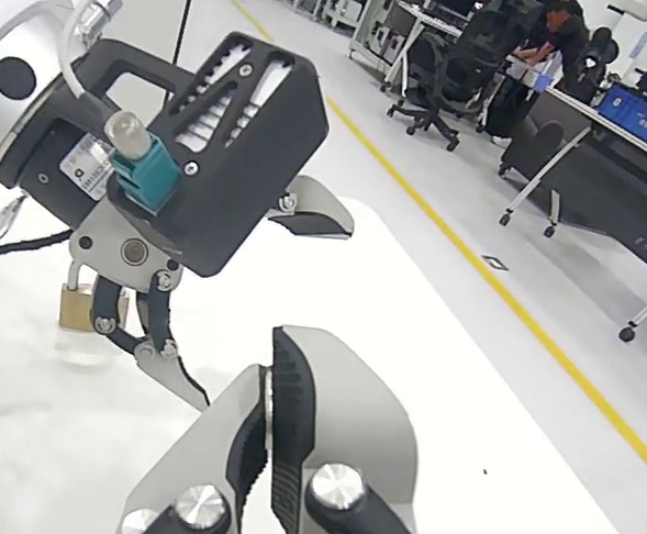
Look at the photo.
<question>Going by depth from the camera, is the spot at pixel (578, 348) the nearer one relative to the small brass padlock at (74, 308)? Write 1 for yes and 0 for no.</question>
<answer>0</answer>
